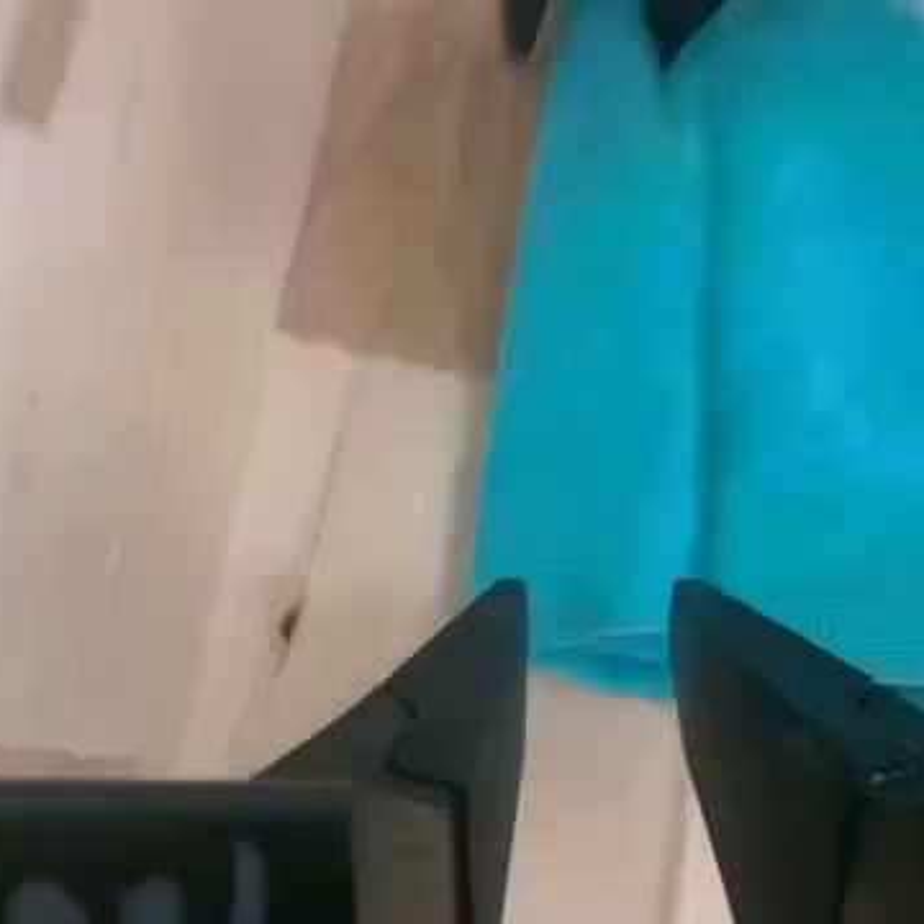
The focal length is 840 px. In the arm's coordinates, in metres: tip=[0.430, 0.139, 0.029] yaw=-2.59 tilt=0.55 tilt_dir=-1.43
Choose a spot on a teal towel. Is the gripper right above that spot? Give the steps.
Teal towel: pixel (820, 232)
Where the gripper would land: (541, 602)
Error right in the image ~ 0.058 m
Error up in the image ~ 0.073 m
Image right, in the arm's axes = (cos(yaw), sin(yaw)) = (cos(-2.59), sin(-2.59)) = (-0.852, -0.524)
Image up, in the arm's axes = (-sin(yaw), cos(yaw)) = (0.524, -0.852)
Move = error right * image right + error up * image up = 0.058 * (-0.852, -0.524) + 0.073 * (0.524, -0.852) = (-0.011, -0.093) m
Target = tip + move = (0.430, 0.139) + (-0.011, -0.093) = (0.419, 0.046) m
Distance to move = sqrt((-0.011)**2 + (-0.093)**2) = 0.094 m
Lined up (within 0.02 m)? 0.094 >= 0.02, so no
